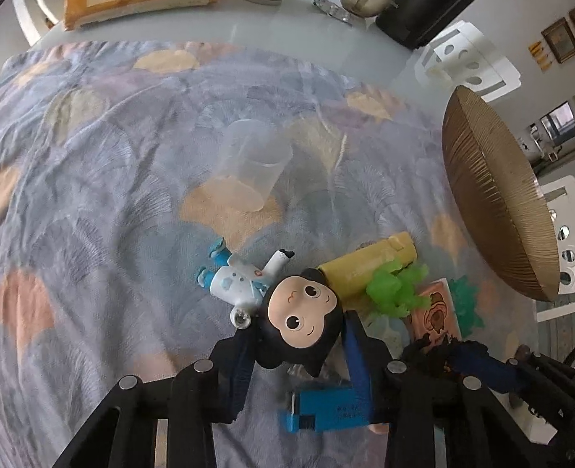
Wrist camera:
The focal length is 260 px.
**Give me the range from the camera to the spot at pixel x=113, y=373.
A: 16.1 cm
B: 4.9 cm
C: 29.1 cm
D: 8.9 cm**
D

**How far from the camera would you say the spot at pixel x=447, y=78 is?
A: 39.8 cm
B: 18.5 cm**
A

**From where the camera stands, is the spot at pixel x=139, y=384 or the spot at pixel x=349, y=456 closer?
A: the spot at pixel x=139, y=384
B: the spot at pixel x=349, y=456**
A

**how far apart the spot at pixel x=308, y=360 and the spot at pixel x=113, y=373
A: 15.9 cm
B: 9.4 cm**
B

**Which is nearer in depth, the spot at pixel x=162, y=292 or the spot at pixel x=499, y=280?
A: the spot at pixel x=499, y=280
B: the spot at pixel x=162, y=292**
B

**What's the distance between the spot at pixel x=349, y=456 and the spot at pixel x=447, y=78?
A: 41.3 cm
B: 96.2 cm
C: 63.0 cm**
C

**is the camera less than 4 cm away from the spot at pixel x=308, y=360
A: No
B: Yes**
A

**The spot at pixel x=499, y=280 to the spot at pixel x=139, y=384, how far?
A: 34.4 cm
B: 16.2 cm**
A

